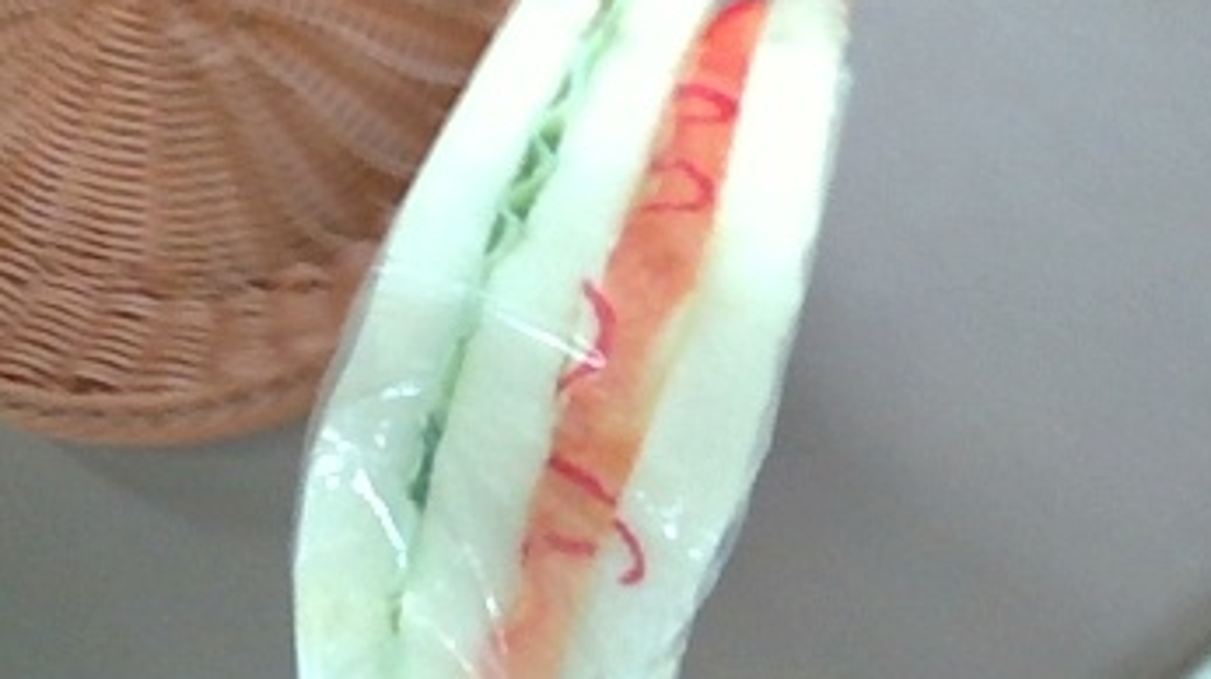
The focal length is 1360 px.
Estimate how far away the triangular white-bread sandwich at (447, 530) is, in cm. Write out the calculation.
True size ≈ 4.5 cm
Edges: (307, 488), (696, 605)
Size in pixels = √((696 - 307)² + (605 - 488)²) = 406 px
Depth = focal length · true size / size in pixels = 1360 · 4.5 / 406 = 15.1 cm
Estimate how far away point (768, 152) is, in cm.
16.4
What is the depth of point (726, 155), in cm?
16.4
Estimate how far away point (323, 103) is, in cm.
41.9
